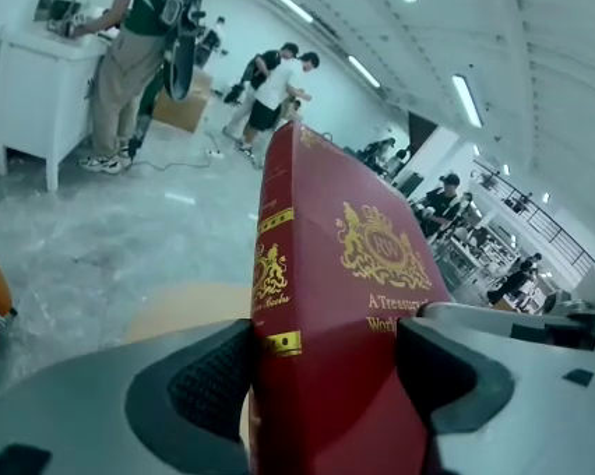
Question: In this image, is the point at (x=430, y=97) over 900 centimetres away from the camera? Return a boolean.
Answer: false

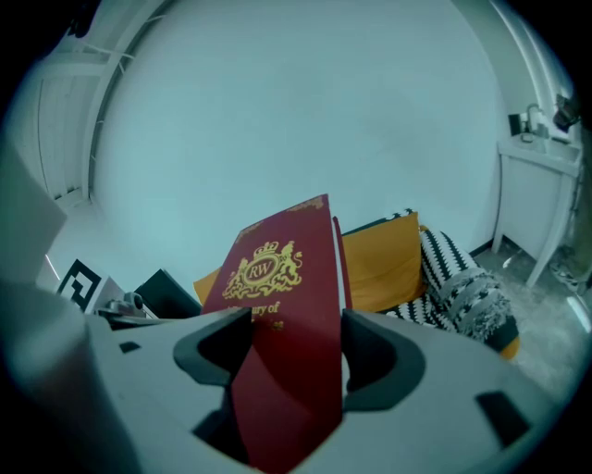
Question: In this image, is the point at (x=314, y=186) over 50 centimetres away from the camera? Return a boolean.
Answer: true

